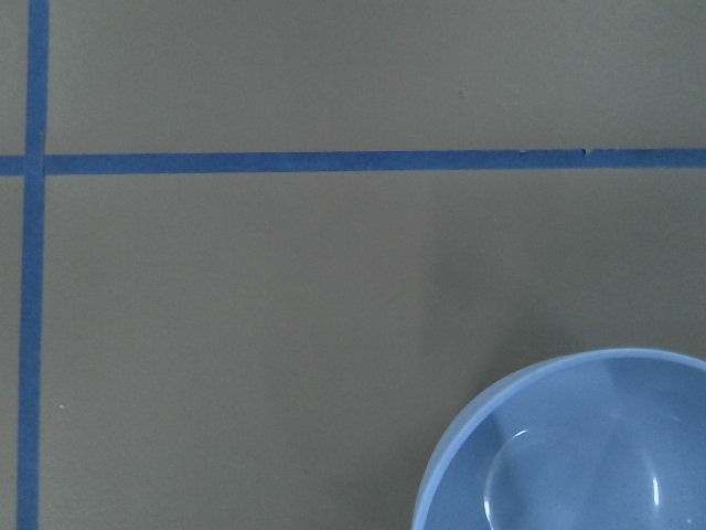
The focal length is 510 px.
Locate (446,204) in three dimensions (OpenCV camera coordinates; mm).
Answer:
(46, -31, 250)

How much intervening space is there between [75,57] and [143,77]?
3.5 centimetres

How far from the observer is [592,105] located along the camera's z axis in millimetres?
255

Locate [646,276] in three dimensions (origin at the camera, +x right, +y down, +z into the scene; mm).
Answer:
(144, 5, 251)

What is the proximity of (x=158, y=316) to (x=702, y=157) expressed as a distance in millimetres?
279

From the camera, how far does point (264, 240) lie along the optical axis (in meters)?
0.25

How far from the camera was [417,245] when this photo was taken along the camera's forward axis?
0.25m

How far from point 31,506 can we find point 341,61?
259mm

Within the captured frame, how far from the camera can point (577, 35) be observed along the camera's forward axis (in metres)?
0.26

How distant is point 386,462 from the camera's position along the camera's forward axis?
24.4 cm

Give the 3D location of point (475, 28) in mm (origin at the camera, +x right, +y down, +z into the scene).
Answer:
(61, -119, 256)

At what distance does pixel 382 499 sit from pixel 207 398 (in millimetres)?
96

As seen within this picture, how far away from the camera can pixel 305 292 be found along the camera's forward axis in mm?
247

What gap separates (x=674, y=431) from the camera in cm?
22.6

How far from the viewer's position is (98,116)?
9.79 inches

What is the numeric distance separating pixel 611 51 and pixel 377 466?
23.6 cm

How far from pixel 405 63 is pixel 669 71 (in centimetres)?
13.3

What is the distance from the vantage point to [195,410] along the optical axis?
9.57 inches
